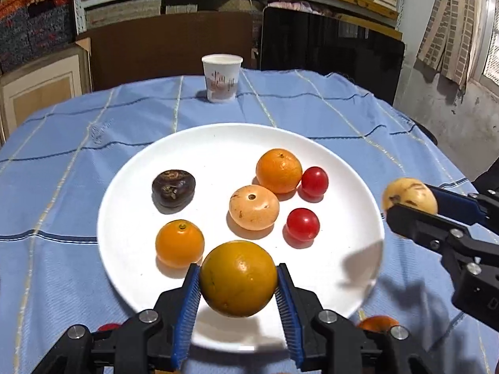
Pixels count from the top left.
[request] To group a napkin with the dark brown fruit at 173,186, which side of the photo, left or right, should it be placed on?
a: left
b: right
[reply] a
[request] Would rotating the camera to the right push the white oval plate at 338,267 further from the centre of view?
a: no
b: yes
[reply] a
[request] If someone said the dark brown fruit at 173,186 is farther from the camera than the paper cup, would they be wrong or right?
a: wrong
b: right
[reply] a
